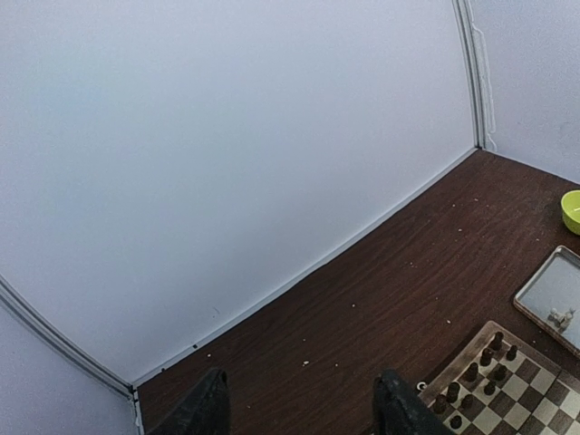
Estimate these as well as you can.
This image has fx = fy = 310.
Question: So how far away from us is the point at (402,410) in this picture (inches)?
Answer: Approximately 2.6 inches.

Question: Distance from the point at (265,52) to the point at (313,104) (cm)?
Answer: It comes to 13.5 centimeters.

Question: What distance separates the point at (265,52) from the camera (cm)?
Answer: I'd say 45.9 centimeters.

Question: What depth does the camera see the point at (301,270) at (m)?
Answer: It's about 0.675 meters away.

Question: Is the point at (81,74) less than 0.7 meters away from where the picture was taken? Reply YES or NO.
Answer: YES

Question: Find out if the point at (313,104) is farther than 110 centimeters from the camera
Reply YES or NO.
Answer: NO

